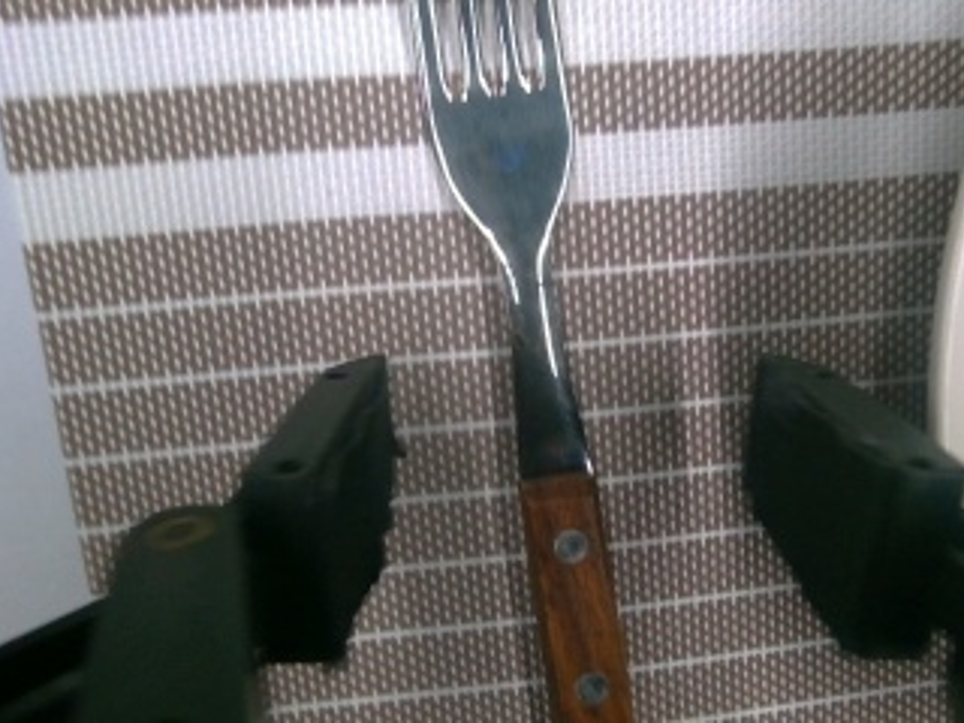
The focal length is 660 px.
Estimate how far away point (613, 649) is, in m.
0.09
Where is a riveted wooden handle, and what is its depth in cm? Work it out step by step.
Location: (579, 625)
Edges: (538, 607), (613, 595)
Span in the image = √((613 − 538)² + (607 − 595)²) = 76 px
Real span ≈ 1.1 cm
Distance = focal length × real span / span in the image = 660 × 1.1 / 76 = 9.6 cm
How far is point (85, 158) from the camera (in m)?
0.10
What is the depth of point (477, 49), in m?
0.11
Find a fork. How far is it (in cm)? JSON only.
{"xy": [498, 122], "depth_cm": 10.9}
